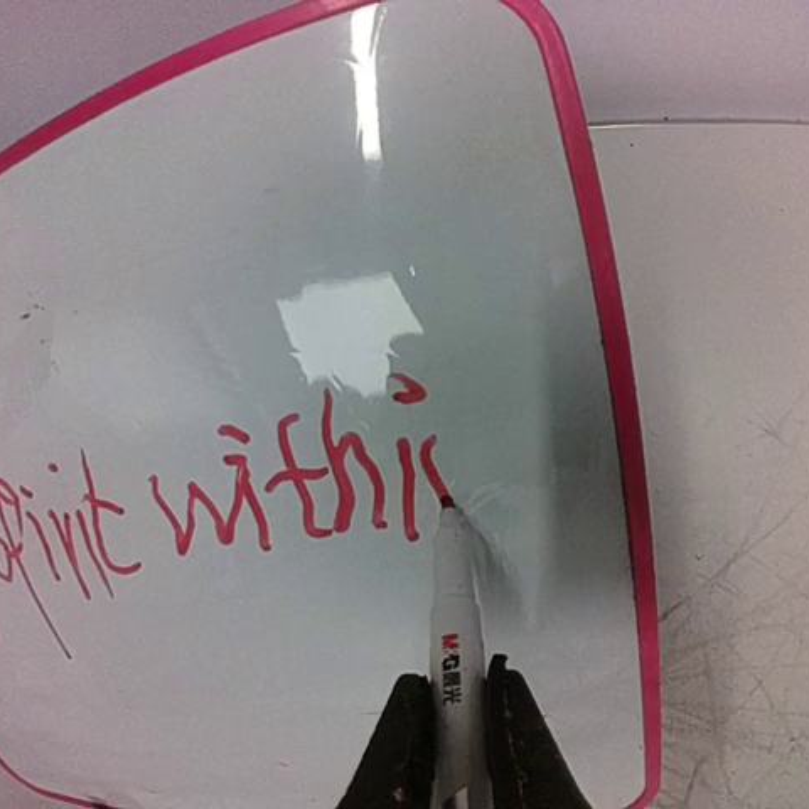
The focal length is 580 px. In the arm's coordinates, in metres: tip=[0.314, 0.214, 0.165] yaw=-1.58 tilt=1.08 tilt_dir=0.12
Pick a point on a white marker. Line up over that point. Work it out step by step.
White marker: pixel (462, 787)
Spot straight below the gripper: (469, 695)
Gap right in the image: about 0.002 m
Gap up in the image: about -0.016 m
Image right, in the arm's axes = (cos(yaw), sin(yaw)) = (cos(-1.58), sin(-1.58)) = (-0.009, -1.000)
Image up, in the arm's axes = (-sin(yaw), cos(yaw)) = (1.000, -0.009)
Move = gap right * image right + gap up * image up = 0.002 * (-0.009, -1.000) + (-0.016) * (1.000, -0.009) = (-0.016, -0.002) m
Goal = tip + move = (0.314, 0.214) + (-0.016, -0.002) = (0.298, 0.212) m
Distance to move = sqrt((-0.016)^2 + (-0.002)^2) = 0.016 m
Lined up already (within 0.02 m)? 0.016 < 0.02, so yes
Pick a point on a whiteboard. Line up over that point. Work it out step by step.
Whiteboard: pixel (268, 302)
Spot straight below the gripper: (469, 695)
Gap right in the image: about -0.042 m
Gap up in the image: about 0.083 m
Image right, in the arm's axes = (cos(yaw), sin(yaw)) = (cos(-1.58), sin(-1.58)) = (-0.009, -1.000)
Image up, in the arm's axes = (-sin(yaw), cos(yaw)) = (1.000, -0.009)
Move = gap right * image right + gap up * image up = -0.042 * (-0.009, -1.000) + 0.083 * (1.000, -0.009) = (0.083, 0.041) m
Goal = tip + move = (0.314, 0.214) + (0.083, 0.041) = (0.397, 0.255) m
Distance to move = sqrt(0.083^2 + 0.041^2) = 0.093 m
Lined up already (within 0.02 m)? 0.093 >= 0.02, so no
